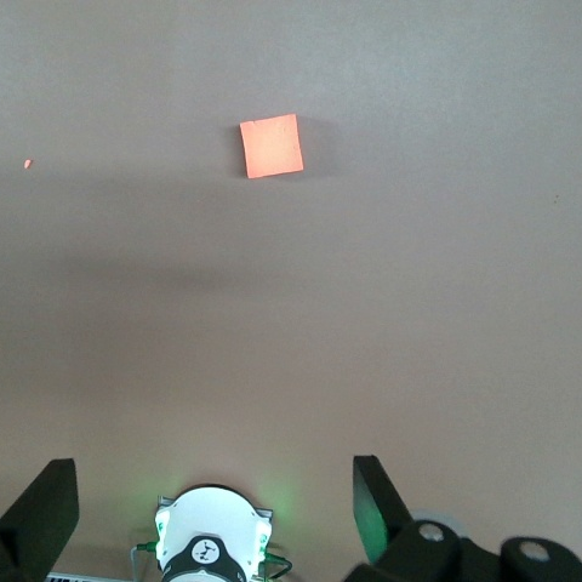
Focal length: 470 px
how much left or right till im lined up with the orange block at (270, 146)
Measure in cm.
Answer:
4 right
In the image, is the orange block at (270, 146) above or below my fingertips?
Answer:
Above.
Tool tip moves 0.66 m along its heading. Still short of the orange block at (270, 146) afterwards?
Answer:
No.
